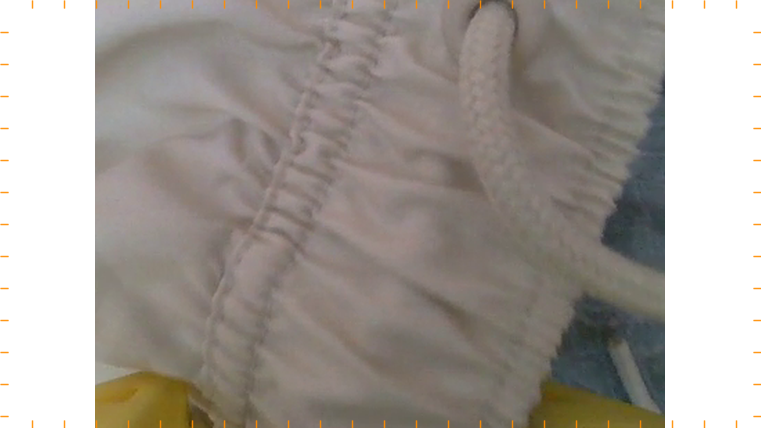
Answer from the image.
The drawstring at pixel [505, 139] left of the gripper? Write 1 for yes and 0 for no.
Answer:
0
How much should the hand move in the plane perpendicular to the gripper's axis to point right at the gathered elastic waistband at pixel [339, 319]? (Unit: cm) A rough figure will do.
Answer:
right: 0 cm, up: 2 cm
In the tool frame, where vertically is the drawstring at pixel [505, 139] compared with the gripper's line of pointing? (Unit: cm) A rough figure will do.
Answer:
up: 5 cm
